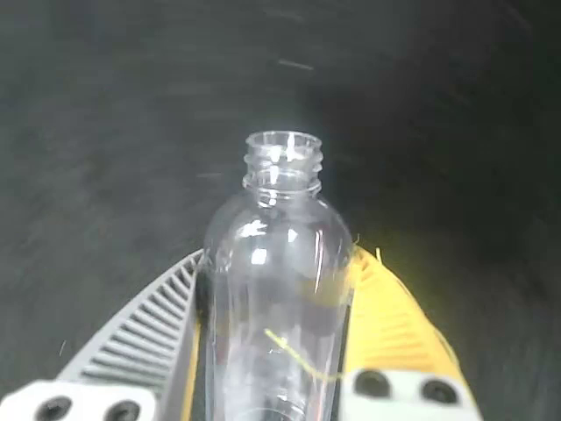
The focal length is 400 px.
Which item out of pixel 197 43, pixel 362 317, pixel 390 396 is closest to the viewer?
pixel 390 396

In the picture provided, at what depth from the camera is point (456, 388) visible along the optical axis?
7.6 centimetres

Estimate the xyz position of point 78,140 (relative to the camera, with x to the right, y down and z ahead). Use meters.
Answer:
(-0.068, -0.023, 0.141)

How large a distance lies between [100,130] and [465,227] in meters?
0.13

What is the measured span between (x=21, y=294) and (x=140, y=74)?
4.22 inches

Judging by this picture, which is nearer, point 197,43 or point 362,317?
point 362,317

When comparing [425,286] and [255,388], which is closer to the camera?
[255,388]

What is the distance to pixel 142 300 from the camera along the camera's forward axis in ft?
0.33

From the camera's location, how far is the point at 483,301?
142 millimetres

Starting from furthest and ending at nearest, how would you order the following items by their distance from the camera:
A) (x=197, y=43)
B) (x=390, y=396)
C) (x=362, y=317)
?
(x=197, y=43)
(x=362, y=317)
(x=390, y=396)

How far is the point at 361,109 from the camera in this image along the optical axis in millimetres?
126

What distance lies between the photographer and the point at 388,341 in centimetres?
9.2

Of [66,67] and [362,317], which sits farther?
[66,67]

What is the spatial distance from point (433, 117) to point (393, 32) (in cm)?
2.9

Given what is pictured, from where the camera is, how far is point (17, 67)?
0.441 feet

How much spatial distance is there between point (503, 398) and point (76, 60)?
0.20 meters

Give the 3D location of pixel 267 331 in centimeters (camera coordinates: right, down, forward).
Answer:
(-0.1, 3.3, 10.6)

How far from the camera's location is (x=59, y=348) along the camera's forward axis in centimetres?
17.4

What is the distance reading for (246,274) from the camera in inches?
4.12

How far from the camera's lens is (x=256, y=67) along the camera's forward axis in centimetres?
12.5

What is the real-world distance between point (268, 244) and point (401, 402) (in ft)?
0.16

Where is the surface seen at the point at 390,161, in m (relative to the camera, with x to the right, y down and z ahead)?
(0.039, -0.014, 0.130)

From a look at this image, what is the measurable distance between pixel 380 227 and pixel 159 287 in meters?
0.08
